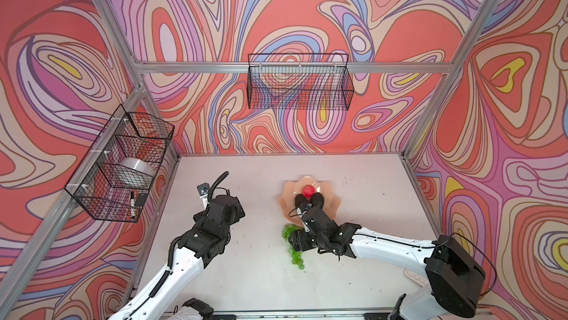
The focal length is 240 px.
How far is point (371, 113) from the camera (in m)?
1.11
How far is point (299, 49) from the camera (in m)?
0.91
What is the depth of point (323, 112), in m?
1.11
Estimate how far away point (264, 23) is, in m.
0.83
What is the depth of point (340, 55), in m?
0.92
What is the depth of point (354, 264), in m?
0.88
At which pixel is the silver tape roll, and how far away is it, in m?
(135, 171), 0.708 m
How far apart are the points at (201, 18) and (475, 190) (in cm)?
110.4
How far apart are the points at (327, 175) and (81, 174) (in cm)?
91.4
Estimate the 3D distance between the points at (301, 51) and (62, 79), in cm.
73.5
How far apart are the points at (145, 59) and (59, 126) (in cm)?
42.7
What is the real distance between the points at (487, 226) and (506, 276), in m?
0.15
